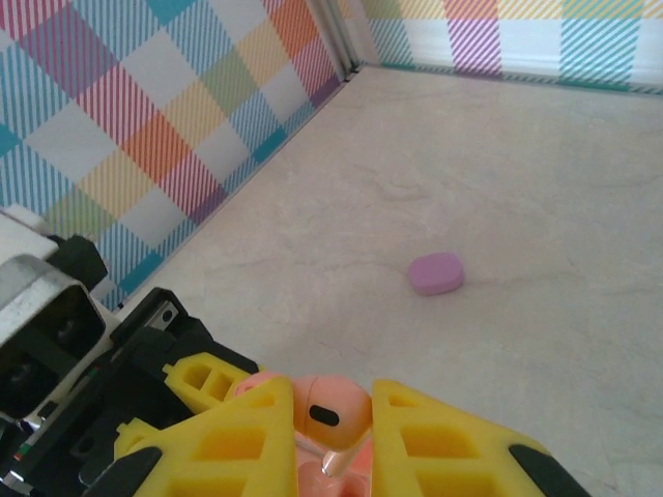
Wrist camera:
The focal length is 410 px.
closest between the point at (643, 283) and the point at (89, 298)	point at (89, 298)
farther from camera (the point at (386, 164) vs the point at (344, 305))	point at (386, 164)
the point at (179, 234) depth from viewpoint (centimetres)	76.6
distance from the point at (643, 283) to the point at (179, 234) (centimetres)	69.5
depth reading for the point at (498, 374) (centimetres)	37.5
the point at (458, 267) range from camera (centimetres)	43.0
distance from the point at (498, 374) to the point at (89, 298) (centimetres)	35.1
